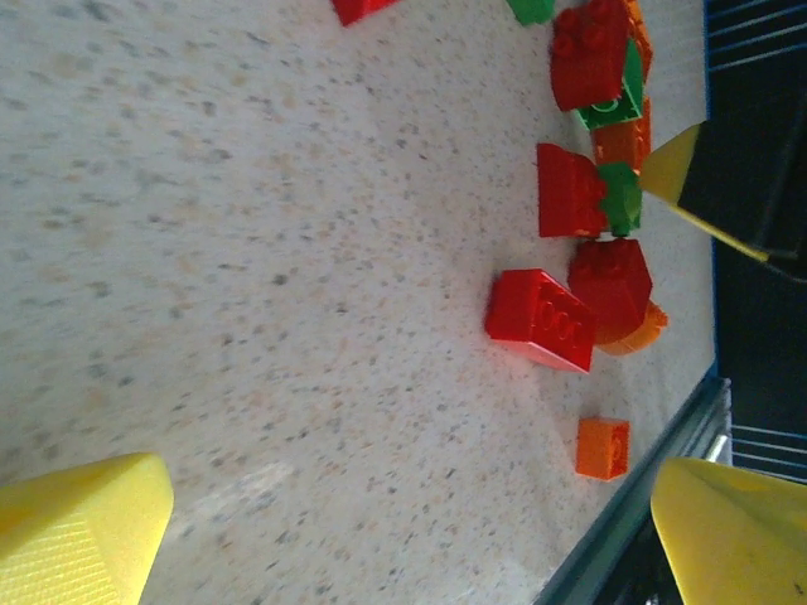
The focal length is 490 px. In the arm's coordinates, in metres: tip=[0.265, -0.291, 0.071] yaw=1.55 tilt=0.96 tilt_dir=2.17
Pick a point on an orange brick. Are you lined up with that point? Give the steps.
Orange brick: pixel (603, 437)
Going straight down, the gripper lands at: (244, 431)
Error right in the picture ≈ 0.216 m
Error up in the picture ≈ -0.039 m
Picture right, in the arm's axes = (cos(yaw), sin(yaw)) = (cos(1.55), sin(1.55)) = (0.021, 1.000)
Picture up, in the arm's axes = (-sin(yaw), cos(yaw)) = (-1.000, 0.021)
Move = error right * picture right + error up * picture up = 0.216 * (0.021, 1.000) + (-0.039) * (-1.000, 0.021) = (0.044, 0.215) m
New position = tip + move = (0.265, -0.291) + (0.044, 0.215) = (0.309, -0.076) m
Distance to move = sqrt(0.044^2 + 0.215^2) = 0.219 m
Lined up (within 0.02 m)? 0.219 >= 0.02, so no
